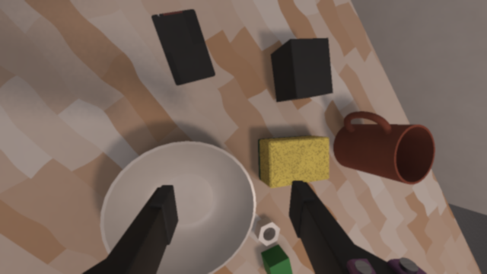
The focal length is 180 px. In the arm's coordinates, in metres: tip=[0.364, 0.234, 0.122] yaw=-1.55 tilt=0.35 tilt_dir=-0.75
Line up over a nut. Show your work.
Nut: pixel (270, 234)
Where the gripper would land: (207, 159)
Gap right in the image ~ 0.093 m
Gap up in the image ~ -0.129 m
Image right, in the arm's axes = (cos(yaw), sin(yaw)) = (cos(-1.55), sin(-1.55)) = (0.021, -1.000)
Image up, in the arm's axes = (-sin(yaw), cos(yaw)) = (1.000, 0.021)
Move = gap right * image right + gap up * image up = 0.093 * (0.021, -1.000) + (-0.129) * (1.000, 0.021) = (-0.127, -0.096) m
New position = tip + move = (0.364, 0.234) + (-0.127, -0.096) = (0.237, 0.138) m
Distance to move = sqrt((-0.127)**2 + (-0.096)**2) = 0.159 m
Lined up to begin with (within 0.02 m)? 0.159 >= 0.02, so no
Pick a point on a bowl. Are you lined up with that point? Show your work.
Bowl: pixel (200, 202)
Where the gripper would land: (207, 159)
Gap right in the image ~ -0.010 m
Gap up in the image ~ -0.063 m
Image right, in the arm's axes = (cos(yaw), sin(yaw)) = (cos(-1.55), sin(-1.55)) = (0.021, -1.000)
Image up, in the arm's axes = (-sin(yaw), cos(yaw)) = (1.000, 0.021)
Move = gap right * image right + gap up * image up = -0.010 * (0.021, -1.000) + (-0.063) * (1.000, 0.021) = (-0.063, 0.009) m
New position = tip + move = (0.364, 0.234) + (-0.063, 0.009) = (0.301, 0.243) m
Distance to move = sqrt((-0.063)**2 + 0.009**2) = 0.064 m
Lined up (within 0.02 m)? 0.064 >= 0.02, so no
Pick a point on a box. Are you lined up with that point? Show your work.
Box: pixel (302, 69)
Where the gripper would land: (207, 159)
Gap right in the image ~ 0.115 m
Gap up in the image ~ 0.110 m
Image right, in the arm's axes = (cos(yaw), sin(yaw)) = (cos(-1.55), sin(-1.55)) = (0.021, -1.000)
Image up, in the arm's axes = (-sin(yaw), cos(yaw)) = (1.000, 0.021)
Move = gap right * image right + gap up * image up = 0.115 * (0.021, -1.000) + 0.110 * (1.000, 0.021) = (0.112, -0.113) m
New position = tip + move = (0.364, 0.234) + (0.112, -0.113) = (0.476, 0.121) m
Distance to move = sqrt(0.112**2 + (-0.113)**2) = 0.159 m
Lined up (within 0.02 m)? 0.159 >= 0.02, so no
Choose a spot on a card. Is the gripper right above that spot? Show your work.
Card: pixel (183, 46)
Where the gripper would land: (207, 159)
Gap right in the image ~ -0.023 m
Gap up in the image ~ 0.145 m
Image right, in the arm's axes = (cos(yaw), sin(yaw)) = (cos(-1.55), sin(-1.55)) = (0.021, -1.000)
Image up, in the arm's axes = (-sin(yaw), cos(yaw)) = (1.000, 0.021)
Move = gap right * image right + gap up * image up = -0.023 * (0.021, -1.000) + 0.145 * (1.000, 0.021) = (0.145, 0.026) m
New position = tip + move = (0.364, 0.234) + (0.145, 0.026) = (0.509, 0.260) m
Distance to move = sqrt(0.145**2 + 0.026**2) = 0.147 m
Lined up (within 0.02 m)? 0.147 >= 0.02, so no
